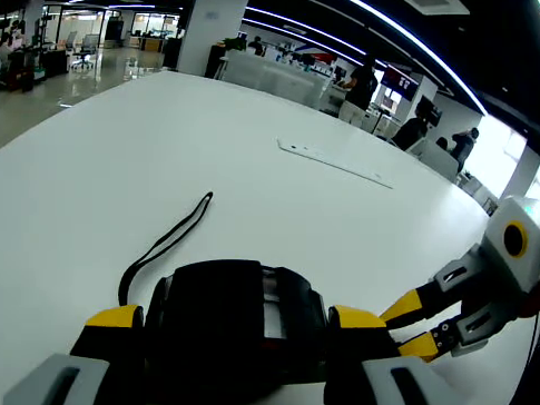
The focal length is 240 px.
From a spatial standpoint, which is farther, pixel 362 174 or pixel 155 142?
pixel 362 174

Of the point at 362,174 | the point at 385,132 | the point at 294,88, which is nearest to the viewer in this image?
the point at 362,174

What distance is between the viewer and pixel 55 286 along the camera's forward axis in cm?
10.8

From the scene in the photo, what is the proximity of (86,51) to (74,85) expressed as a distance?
1960mm

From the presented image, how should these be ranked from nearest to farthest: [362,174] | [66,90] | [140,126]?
[140,126], [362,174], [66,90]

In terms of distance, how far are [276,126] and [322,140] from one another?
131 millimetres

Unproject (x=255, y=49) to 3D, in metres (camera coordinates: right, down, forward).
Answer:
(-0.249, -3.594, 4.671)

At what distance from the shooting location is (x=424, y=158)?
4.225ft

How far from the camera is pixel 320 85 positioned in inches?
39.18

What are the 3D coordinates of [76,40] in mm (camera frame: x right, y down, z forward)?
(-4121, -3643, 2845)

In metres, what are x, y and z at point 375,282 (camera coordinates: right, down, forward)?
(0.123, 0.090, 0.238)

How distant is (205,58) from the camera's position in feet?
13.912

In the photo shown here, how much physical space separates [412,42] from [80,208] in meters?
5.895

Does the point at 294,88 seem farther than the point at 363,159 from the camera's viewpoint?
Yes

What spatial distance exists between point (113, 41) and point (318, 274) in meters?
6.717

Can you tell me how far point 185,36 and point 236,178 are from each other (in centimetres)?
532.9

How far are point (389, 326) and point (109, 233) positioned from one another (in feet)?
0.819

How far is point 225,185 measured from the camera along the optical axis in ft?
0.929

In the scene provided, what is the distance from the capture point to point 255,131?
1.563 feet

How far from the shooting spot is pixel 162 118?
0.387m

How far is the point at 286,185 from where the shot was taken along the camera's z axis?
33.5 centimetres

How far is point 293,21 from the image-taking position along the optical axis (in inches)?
181.11

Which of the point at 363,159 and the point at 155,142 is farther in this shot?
the point at 363,159
